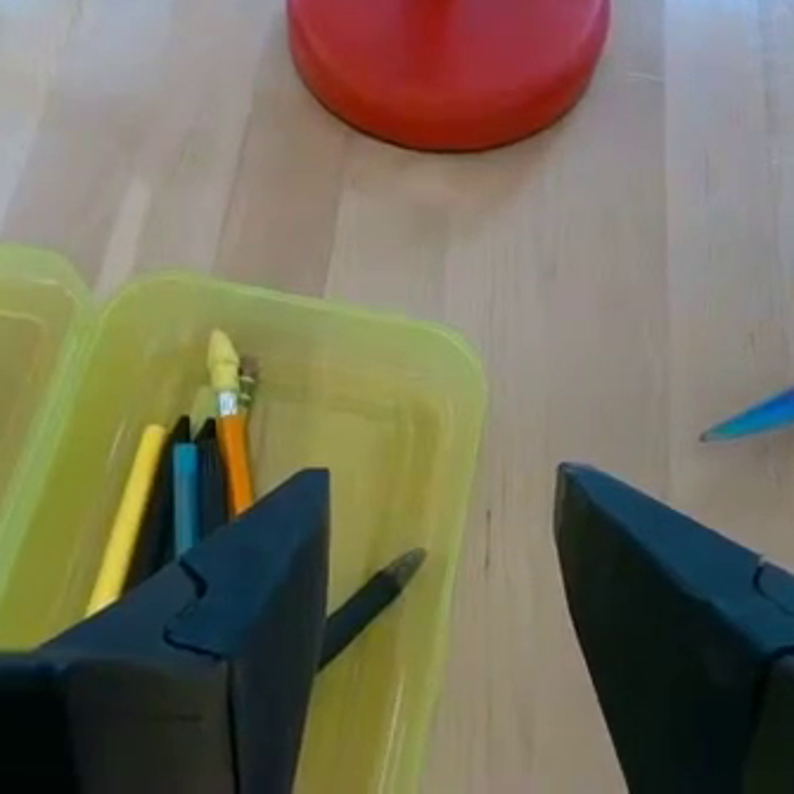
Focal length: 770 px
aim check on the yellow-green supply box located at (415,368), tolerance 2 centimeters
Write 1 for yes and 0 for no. 0
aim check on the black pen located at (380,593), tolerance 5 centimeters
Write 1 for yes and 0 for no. 0
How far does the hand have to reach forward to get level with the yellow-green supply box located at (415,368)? 19.2 centimeters
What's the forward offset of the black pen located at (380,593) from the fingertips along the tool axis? 12.8 centimeters
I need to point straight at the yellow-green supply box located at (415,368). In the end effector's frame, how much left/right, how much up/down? 0.6 centimeters right / 4.7 centimeters down
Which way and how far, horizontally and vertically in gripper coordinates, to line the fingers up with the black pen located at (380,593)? 0.8 centimeters left / 10.7 centimeters down
